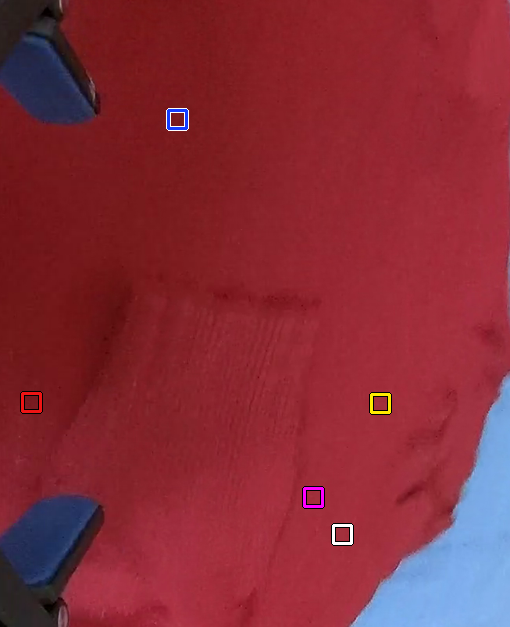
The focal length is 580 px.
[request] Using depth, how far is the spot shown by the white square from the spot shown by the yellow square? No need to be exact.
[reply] 70 mm
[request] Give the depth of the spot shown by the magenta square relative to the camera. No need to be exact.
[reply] 240 mm
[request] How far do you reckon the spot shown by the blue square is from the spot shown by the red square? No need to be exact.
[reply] 102 mm
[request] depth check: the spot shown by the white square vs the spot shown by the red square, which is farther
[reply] the spot shown by the white square
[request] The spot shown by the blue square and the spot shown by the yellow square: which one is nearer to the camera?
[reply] the spot shown by the blue square
